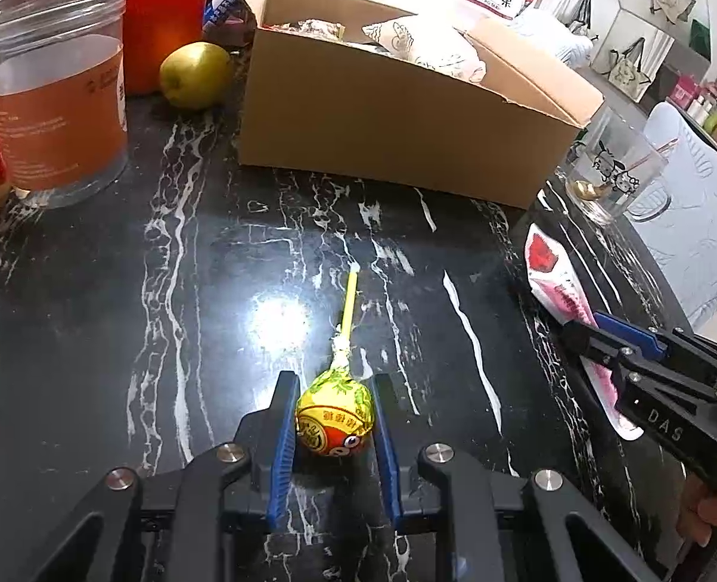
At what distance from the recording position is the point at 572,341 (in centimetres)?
19.1

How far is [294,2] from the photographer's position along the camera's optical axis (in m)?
0.291

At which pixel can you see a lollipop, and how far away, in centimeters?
(334, 414), 10.1 centimeters

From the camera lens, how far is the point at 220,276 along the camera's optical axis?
0.156 meters

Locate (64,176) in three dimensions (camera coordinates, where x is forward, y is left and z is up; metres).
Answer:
(0.136, 0.149, 0.059)

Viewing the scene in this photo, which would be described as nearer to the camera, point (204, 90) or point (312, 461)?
point (312, 461)

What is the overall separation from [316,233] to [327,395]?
0.345 ft

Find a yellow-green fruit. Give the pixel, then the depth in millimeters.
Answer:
[195, 74], 200 millimeters

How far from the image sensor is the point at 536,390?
0.562 ft

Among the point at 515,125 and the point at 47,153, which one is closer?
the point at 47,153

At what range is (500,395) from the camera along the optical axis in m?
0.163

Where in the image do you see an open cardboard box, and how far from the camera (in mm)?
[392,124], 196 mm

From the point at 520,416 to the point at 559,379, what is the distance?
44 millimetres

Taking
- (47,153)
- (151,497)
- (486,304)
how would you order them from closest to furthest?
(151,497) → (47,153) → (486,304)

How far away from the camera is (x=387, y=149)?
21.2 cm

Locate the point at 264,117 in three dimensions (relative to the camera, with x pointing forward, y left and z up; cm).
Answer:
(18.2, 5.0, 9.6)

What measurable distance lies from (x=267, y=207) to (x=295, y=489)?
0.142 metres

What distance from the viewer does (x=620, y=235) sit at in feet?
1.123

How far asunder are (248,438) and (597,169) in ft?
1.231

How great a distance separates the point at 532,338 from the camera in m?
0.193
